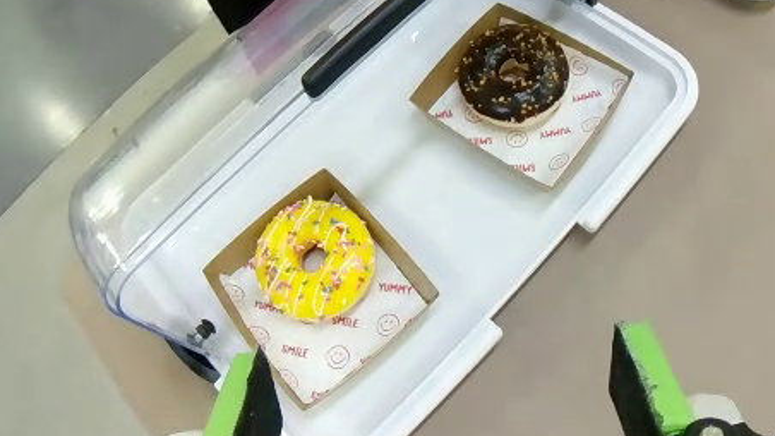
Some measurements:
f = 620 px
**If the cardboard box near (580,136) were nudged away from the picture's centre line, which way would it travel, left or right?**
Right

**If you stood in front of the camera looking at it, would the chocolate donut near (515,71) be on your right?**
No

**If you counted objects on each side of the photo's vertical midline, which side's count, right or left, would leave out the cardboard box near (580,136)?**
Left

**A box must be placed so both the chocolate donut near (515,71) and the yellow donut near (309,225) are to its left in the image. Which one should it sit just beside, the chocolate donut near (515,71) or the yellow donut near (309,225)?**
The chocolate donut

